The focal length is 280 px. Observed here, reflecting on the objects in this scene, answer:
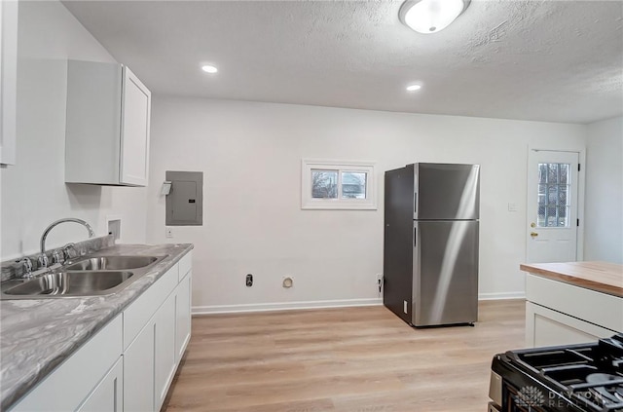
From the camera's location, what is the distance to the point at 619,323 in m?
1.22

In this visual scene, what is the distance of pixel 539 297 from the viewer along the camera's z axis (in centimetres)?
161

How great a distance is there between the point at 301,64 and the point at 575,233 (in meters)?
4.58

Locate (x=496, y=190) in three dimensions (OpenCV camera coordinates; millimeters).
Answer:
(2580, -217, 3936)

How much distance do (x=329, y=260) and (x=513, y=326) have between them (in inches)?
82.0

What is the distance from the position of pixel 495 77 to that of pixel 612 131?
2.61 meters

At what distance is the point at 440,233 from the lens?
2963 millimetres

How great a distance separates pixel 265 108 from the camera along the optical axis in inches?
133

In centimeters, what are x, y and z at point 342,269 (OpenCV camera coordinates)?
(39, 80, 357)

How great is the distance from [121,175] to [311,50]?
5.35ft

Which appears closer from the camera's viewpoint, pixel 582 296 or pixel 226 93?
pixel 582 296

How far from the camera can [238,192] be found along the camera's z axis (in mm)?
3350

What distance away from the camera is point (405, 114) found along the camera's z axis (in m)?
3.71

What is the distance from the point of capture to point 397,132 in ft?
12.1

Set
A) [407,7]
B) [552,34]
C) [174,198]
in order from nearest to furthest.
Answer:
[407,7] → [552,34] → [174,198]

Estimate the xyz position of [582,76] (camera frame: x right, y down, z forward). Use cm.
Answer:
(250, -119, 261)

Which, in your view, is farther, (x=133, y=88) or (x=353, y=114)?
(x=353, y=114)

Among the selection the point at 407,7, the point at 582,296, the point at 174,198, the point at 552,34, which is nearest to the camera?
the point at 582,296

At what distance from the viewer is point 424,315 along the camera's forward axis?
2.93 metres

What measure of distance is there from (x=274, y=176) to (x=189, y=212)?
107cm

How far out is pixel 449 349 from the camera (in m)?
2.54

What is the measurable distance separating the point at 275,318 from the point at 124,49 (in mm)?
2873
